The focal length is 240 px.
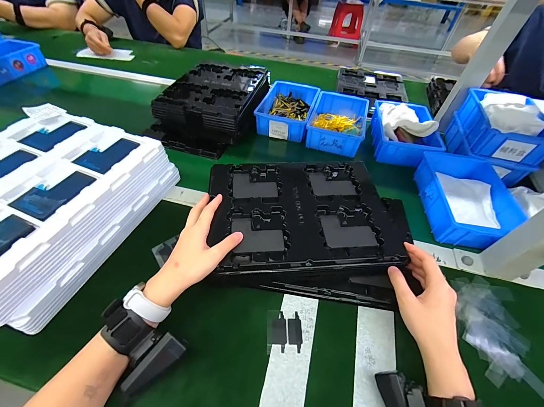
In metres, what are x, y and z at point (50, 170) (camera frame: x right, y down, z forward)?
(-0.372, -0.055, 0.407)

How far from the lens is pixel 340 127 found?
646 mm

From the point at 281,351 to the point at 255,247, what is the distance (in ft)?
0.46

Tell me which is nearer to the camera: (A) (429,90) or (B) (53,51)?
(A) (429,90)

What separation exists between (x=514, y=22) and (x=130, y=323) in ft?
2.87

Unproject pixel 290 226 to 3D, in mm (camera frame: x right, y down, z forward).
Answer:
(29, 36, 374)

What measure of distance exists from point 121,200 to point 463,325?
563mm

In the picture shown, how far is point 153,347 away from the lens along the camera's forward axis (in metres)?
0.28

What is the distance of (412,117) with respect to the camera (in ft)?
1.99

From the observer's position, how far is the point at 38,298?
0.32 metres

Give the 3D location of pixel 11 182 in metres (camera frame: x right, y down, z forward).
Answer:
(-0.414, -0.034, 0.384)

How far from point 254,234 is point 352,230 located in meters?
0.15

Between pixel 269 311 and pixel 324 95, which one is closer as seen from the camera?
pixel 269 311

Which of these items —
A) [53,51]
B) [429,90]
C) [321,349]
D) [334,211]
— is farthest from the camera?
[53,51]

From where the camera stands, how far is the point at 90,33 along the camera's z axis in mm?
944

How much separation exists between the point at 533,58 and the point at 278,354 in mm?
1291

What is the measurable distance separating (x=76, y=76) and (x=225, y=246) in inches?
70.24

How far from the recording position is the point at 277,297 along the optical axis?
366 mm

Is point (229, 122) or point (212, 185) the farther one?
point (229, 122)

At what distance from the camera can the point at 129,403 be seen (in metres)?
0.28

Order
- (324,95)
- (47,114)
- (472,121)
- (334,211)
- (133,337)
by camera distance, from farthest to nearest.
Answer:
(324,95), (472,121), (47,114), (334,211), (133,337)

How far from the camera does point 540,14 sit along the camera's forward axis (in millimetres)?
818

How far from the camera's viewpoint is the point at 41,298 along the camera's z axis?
12.63 inches
